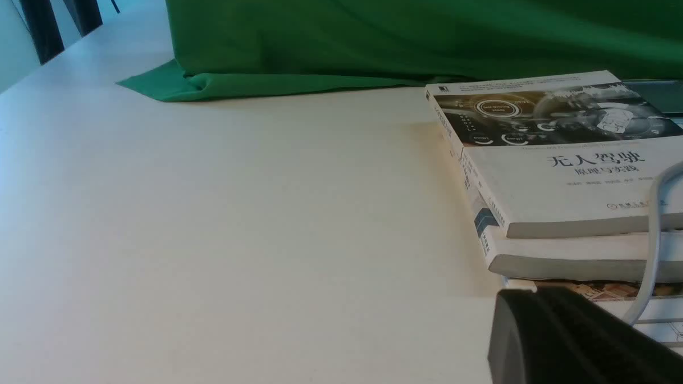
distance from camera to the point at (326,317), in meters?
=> 0.346 meters
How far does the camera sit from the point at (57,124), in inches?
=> 23.8 inches
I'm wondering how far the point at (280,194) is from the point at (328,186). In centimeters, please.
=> 4.6 centimeters
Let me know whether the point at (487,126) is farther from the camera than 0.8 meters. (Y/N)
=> N
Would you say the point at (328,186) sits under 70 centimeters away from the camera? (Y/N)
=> Y
